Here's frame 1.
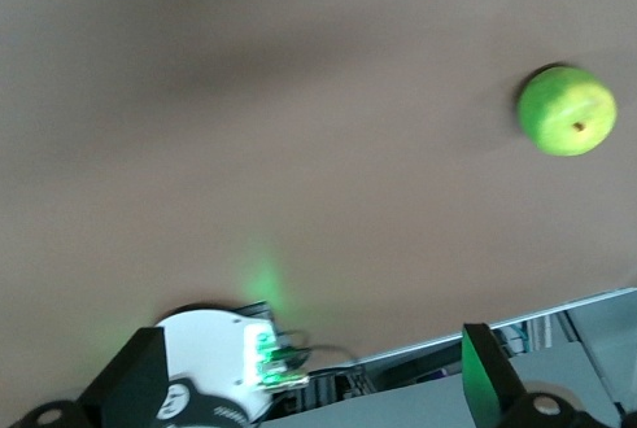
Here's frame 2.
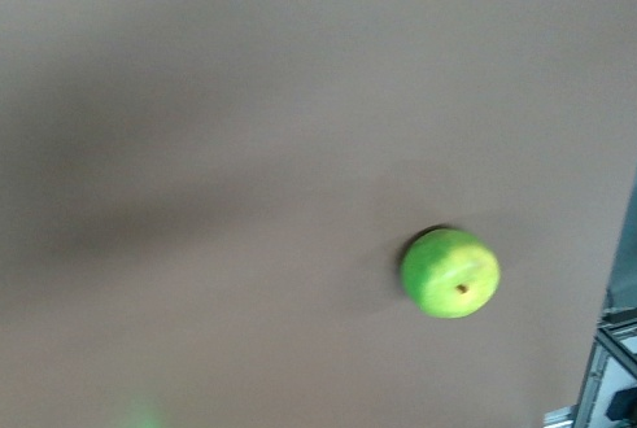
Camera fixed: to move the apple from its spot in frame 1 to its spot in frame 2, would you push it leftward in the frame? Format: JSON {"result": "yes"}
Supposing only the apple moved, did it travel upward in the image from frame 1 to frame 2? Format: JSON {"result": "no"}
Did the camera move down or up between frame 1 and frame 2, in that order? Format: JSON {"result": "up"}
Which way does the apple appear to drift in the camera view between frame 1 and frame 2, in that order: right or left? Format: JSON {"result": "left"}
